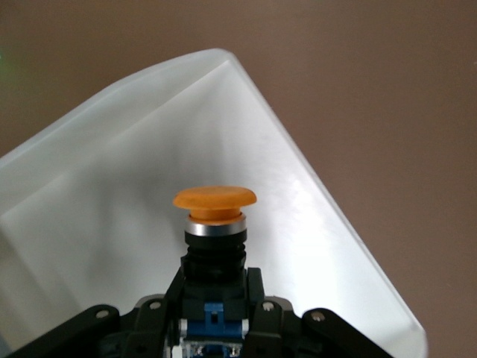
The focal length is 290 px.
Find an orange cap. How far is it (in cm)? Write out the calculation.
Location: (214, 205)
Edge pixels: (174, 205), (249, 205)
Span in the image = 249 - 174 = 75 px
True span ≈ 3.7 cm
Distance from the camera = focal length × true span / span in the image = 290 × 3.7 / 75 = 14.3 cm
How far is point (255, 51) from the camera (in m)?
0.432
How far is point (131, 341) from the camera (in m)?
0.090
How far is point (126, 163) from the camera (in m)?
0.222
